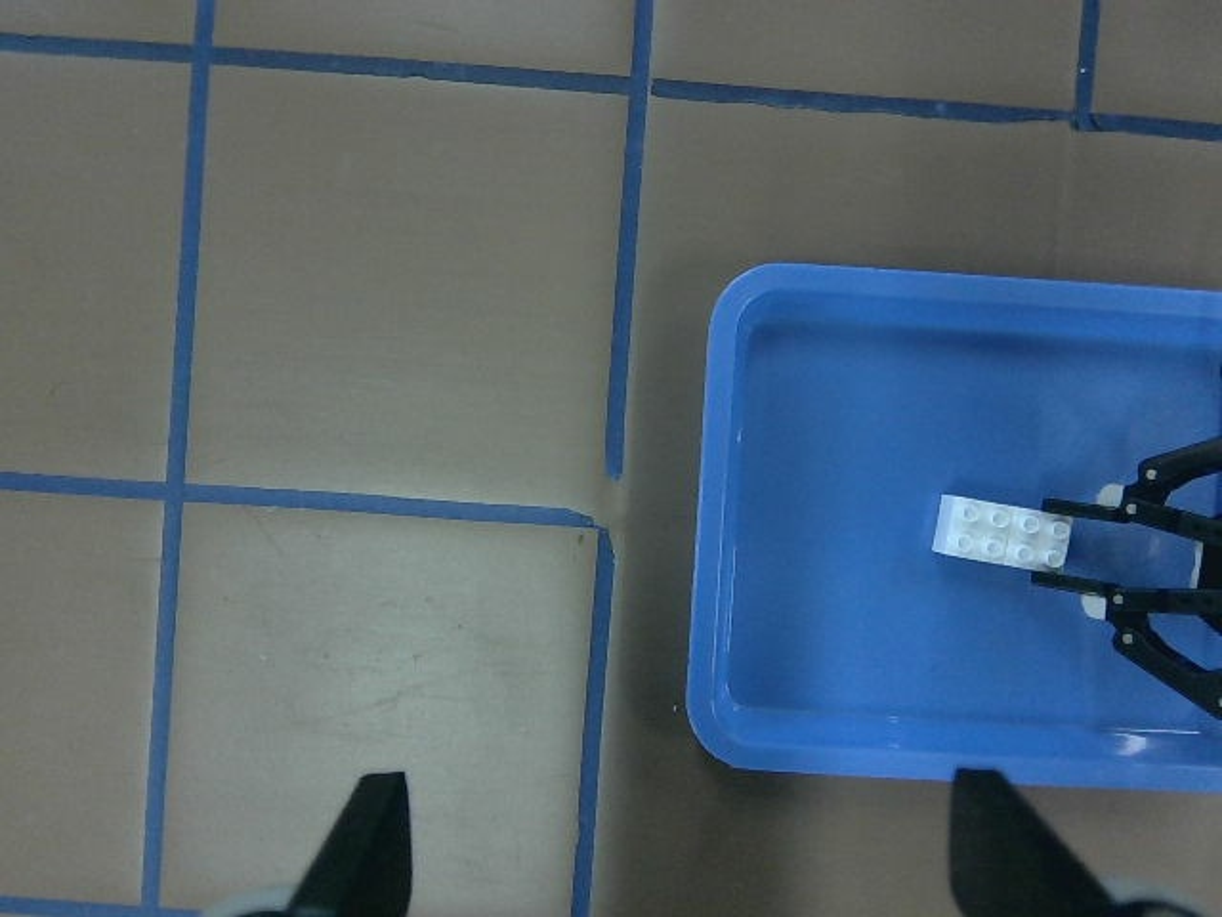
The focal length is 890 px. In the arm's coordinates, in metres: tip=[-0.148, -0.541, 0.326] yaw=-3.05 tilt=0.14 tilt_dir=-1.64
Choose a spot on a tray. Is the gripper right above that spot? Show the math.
Tray: pixel (715, 572)
Going straight down, the gripper lands at: (630, 577)
Error right in the picture ≈ 0.044 m
Error up in the picture ≈ 0.005 m
Picture right, in the arm's axes = (cos(yaw), sin(yaw)) = (cos(-3.05), sin(-3.05)) = (-0.996, -0.091)
Picture up, in the arm's axes = (-sin(yaw), cos(yaw)) = (0.091, -0.996)
Move = error right × picture right + error up × picture up = 0.044 × (-0.996, -0.091) + 0.005 × (0.091, -0.996) = (-0.043, -0.009) m
Target = tip + move = (-0.148, -0.541) + (-0.043, -0.009) = (-0.191, -0.550) m
Length of the move = √((-0.043)² + (-0.009)²) = 0.044 m
Lined up (within 0.02 m)? 0.044 ≥ 0.02, so no
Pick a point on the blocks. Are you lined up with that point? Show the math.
Blocks: pixel (1007, 533)
Going straight down, the gripper lands at: (630, 577)
Error right in the picture ≈ 0.203 m
Error up in the picture ≈ 0.022 m
Picture right, in the arm's axes = (cos(yaw), sin(yaw)) = (cos(-3.05), sin(-3.05)) = (-0.996, -0.091)
Picture up, in the arm's axes = (-sin(yaw), cos(yaw)) = (0.091, -0.996)
Move = error right × picture right + error up × picture up = 0.203 × (-0.996, -0.091) + 0.022 × (0.091, -0.996) = (-0.200, -0.040) m
Target = tip + move = (-0.148, -0.541) + (-0.200, -0.040) = (-0.348, -0.581) m
Length of the move = √((-0.200)² + (-0.040)²) = 0.204 m
Lined up (within 0.02 m)? 0.204 ≥ 0.02, so no
